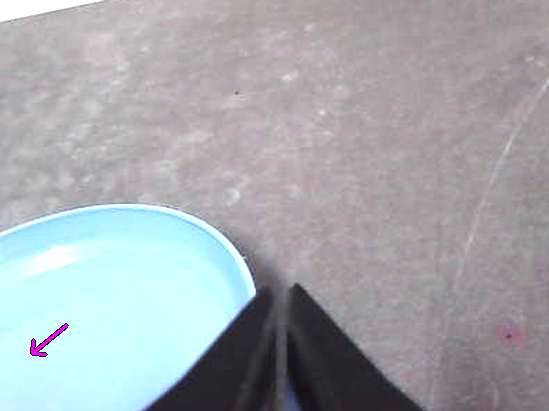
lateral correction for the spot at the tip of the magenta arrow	left
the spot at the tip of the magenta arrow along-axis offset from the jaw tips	13.2 cm
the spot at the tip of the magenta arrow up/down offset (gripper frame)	down by 11.6 cm
